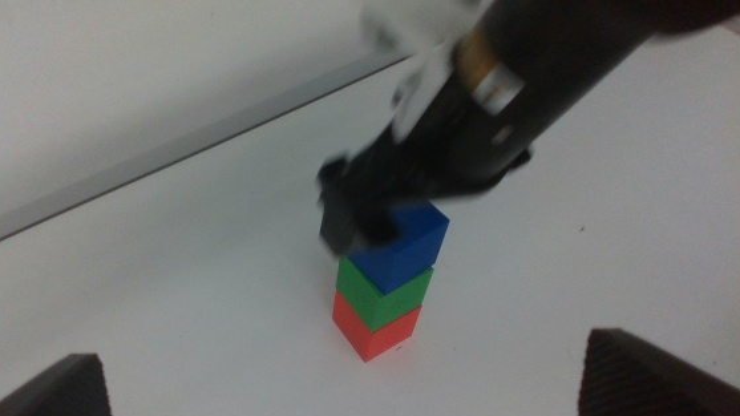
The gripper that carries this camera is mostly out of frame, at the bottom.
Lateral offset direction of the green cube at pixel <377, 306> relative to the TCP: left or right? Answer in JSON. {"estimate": "right"}
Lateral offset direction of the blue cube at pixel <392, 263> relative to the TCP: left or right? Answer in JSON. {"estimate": "right"}
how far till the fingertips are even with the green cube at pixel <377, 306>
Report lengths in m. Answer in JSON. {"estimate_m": 0.282}
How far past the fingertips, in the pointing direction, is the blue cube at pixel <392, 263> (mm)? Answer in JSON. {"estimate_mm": 259}
